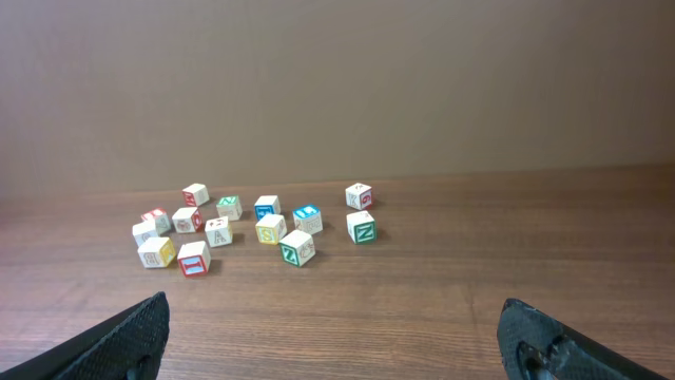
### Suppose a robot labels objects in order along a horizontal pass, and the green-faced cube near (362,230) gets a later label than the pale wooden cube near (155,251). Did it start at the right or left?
Left

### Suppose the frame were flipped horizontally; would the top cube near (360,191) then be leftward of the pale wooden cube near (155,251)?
Yes

